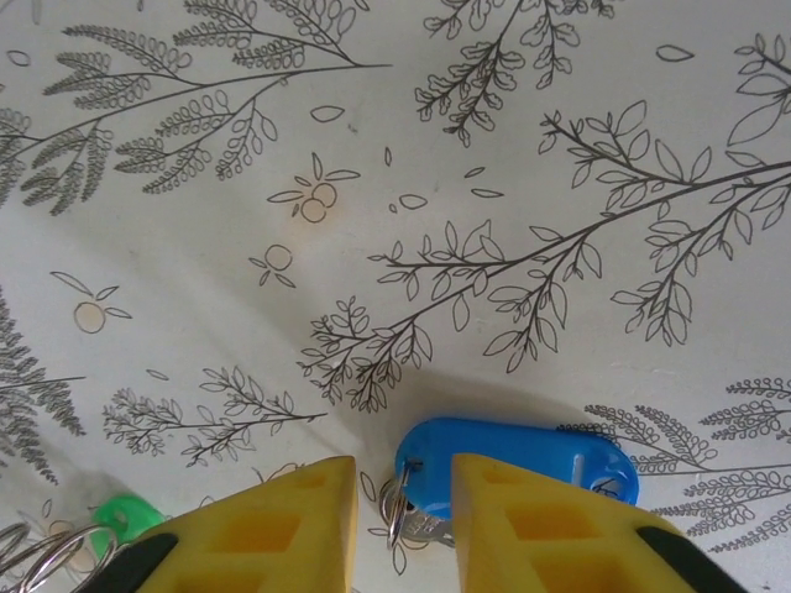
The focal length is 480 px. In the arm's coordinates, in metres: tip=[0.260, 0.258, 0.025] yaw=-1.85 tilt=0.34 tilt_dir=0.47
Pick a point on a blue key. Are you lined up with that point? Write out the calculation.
Blue key: pixel (530, 455)
Going straight down, the gripper lands at: (415, 455)
Gap right in the picture ~ 0.024 m
Gap up in the picture ~ 0.002 m
Picture right, in the arm's axes = (cos(yaw), sin(yaw)) = (cos(-1.85), sin(-1.85)) = (-0.276, -0.961)
Picture up, in the arm's axes = (-sin(yaw), cos(yaw)) = (0.961, -0.276)
Move = gap right * picture right + gap up * picture up = 0.024 * (-0.276, -0.961) + 0.002 * (0.961, -0.276) = (-0.005, -0.024) m
Target = tip + move = (0.260, 0.258) + (-0.005, -0.024) = (0.255, 0.234) m
Distance to move = sqrt((-0.005)**2 + (-0.024)**2) = 0.025 m
Lined up (within 0.02 m)? 0.025 >= 0.02, so no
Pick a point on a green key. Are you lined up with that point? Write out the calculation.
Green key: pixel (125, 514)
Going straight down, the gripper lands at: (415, 455)
Gap right in the picture ~ -0.078 m
Gap up in the picture ~ -0.026 m
Picture right, in the arm's axes = (cos(yaw), sin(yaw)) = (cos(-1.85), sin(-1.85)) = (-0.276, -0.961)
Picture up, in the arm's axes = (-sin(yaw), cos(yaw)) = (0.961, -0.276)
Move = gap right * picture right + gap up * picture up = -0.078 * (-0.276, -0.961) + (-0.026) * (0.961, -0.276) = (-0.003, 0.082) m
Target = tip + move = (0.260, 0.258) + (-0.003, 0.082) = (0.257, 0.340) m
Distance to move = sqrt((-0.003)**2 + 0.082**2) = 0.082 m
Lined up (within 0.02 m)? 0.082 >= 0.02, so no
